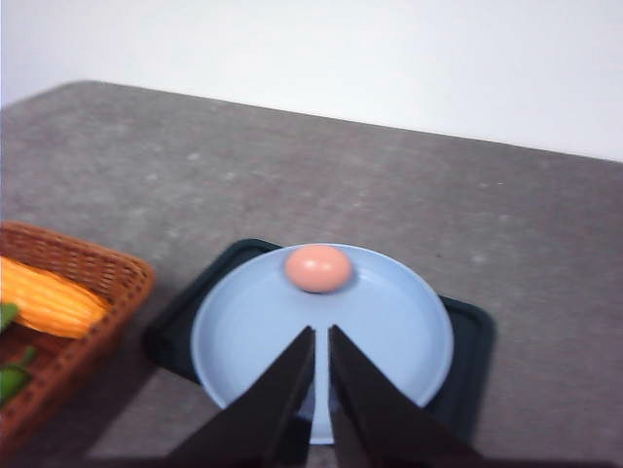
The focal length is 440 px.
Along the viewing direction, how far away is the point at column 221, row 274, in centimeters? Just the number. 43.3
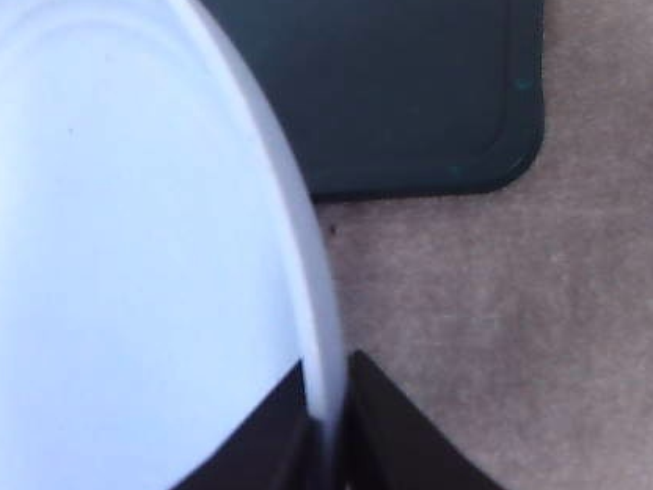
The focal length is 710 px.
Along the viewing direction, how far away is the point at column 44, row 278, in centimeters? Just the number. 19.6
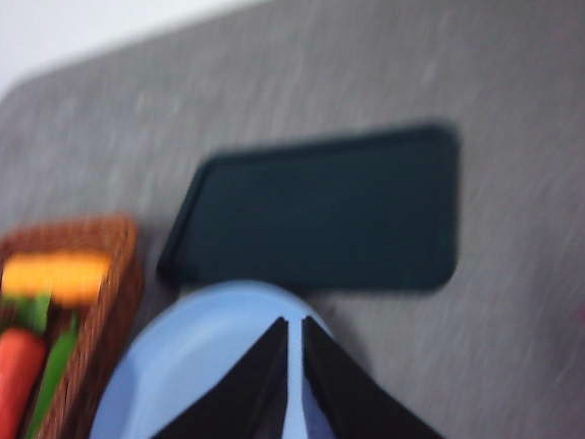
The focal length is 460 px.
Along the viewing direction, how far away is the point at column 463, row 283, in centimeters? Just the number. 31.4
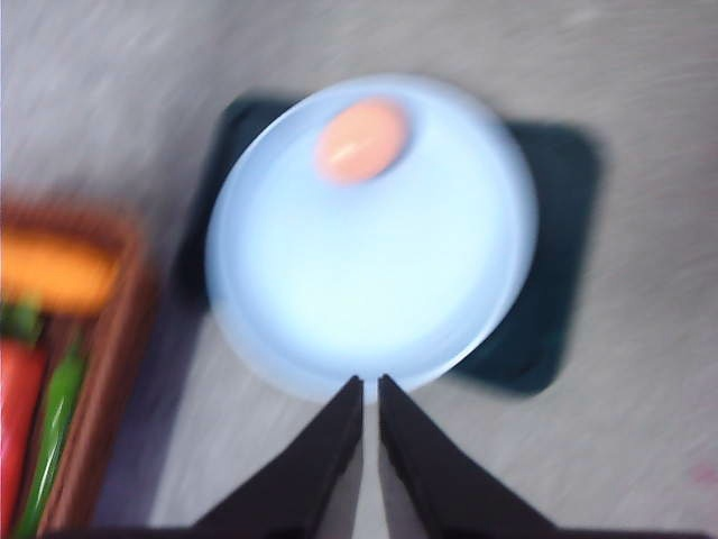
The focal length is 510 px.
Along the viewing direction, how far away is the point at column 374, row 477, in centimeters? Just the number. 29.9
